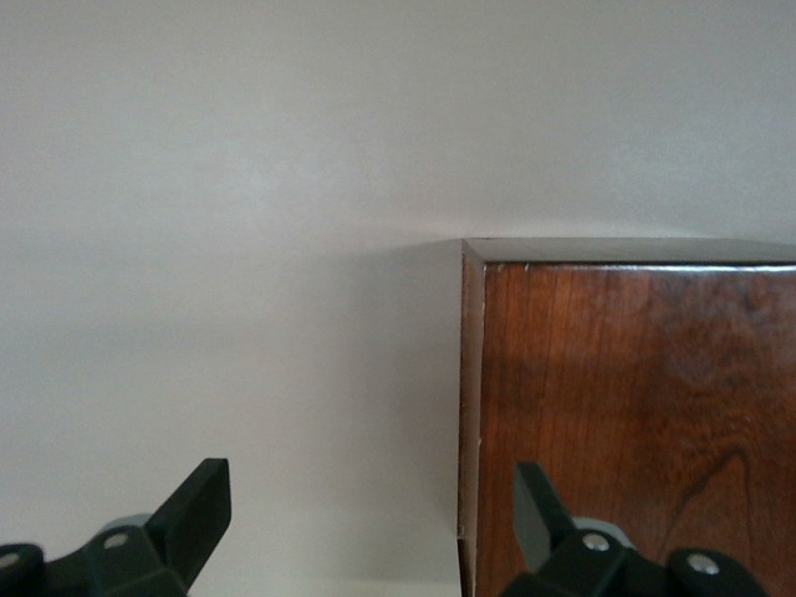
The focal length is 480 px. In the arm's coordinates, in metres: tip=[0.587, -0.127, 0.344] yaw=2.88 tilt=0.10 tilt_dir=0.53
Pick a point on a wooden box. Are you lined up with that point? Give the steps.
Wooden box: pixel (628, 366)
Going straight down, the gripper lands at: (414, 310)
Error right in the picture ≈ 0.138 m
Error up in the picture ≈ 0.001 m
Picture right, in the arm's axes = (cos(yaw), sin(yaw)) = (cos(2.88), sin(2.88)) = (-0.966, 0.259)
Picture up, in the arm's axes = (-sin(yaw), cos(yaw)) = (-0.259, -0.966)
Move = error right × picture right + error up × picture up = 0.138 × (-0.966, 0.259) + 0.001 × (-0.259, -0.966) = (-0.134, 0.035) m
Goal = tip + move = (0.587, -0.127) + (-0.134, 0.035) = (0.453, -0.092) m
Length of the move = √((-0.134)² + 0.035²) = 0.138 m
Lined up (within 0.02 m)? 0.138 ≥ 0.02, so no
